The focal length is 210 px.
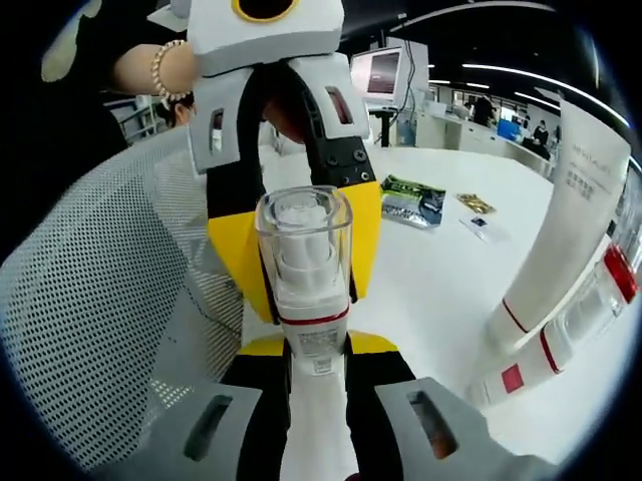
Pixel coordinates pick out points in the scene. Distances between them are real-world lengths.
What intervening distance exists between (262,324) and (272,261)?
119 mm

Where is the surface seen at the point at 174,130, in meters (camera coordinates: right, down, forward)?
(-0.193, -0.149, 0.208)

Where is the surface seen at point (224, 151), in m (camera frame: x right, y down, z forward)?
(-0.040, -0.038, 0.078)

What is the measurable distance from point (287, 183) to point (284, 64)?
1.035 feet

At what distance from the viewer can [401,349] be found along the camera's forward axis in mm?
137

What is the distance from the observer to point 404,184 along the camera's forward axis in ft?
1.186

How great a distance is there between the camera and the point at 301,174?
0.433m

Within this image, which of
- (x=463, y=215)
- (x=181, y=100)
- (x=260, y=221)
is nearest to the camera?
(x=260, y=221)

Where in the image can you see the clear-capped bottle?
(306, 291)

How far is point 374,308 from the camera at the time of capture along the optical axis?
0.171 metres

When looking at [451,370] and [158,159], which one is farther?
[158,159]

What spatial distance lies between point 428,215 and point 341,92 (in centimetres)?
24.0

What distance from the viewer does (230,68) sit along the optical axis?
0.251ft

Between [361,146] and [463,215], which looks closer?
[361,146]

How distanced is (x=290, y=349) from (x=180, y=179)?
0.242 m

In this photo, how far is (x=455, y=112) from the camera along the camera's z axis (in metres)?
2.913

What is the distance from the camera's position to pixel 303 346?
86 millimetres

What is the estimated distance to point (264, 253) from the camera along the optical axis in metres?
0.070
